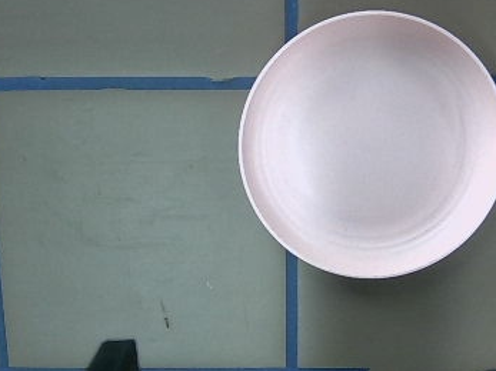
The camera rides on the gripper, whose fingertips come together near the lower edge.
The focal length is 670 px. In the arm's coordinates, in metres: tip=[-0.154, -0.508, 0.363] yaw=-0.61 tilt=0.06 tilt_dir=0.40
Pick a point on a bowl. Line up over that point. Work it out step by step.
Bowl: at (372, 137)
Where the gripper would land: (302, 171)
Error right in the image ≈ 0.053 m
Error up in the image ≈ 0.025 m
Image right, in the arm's axes = (cos(yaw), sin(yaw)) = (cos(-0.61), sin(-0.61)) = (0.820, -0.573)
Image up, in the arm's axes = (-sin(yaw), cos(yaw)) = (0.573, 0.820)
Move = error right * image right + error up * image up = 0.053 * (0.820, -0.573) + 0.025 * (0.573, 0.820) = (0.058, -0.010) m
Target = tip + move = (-0.154, -0.508) + (0.058, -0.010) = (-0.096, -0.518) m
Length of the move = sqrt(0.058^2 + (-0.010)^2) = 0.059 m
Lined up before the move (within 0.02 m)? 0.059 >= 0.02, so no
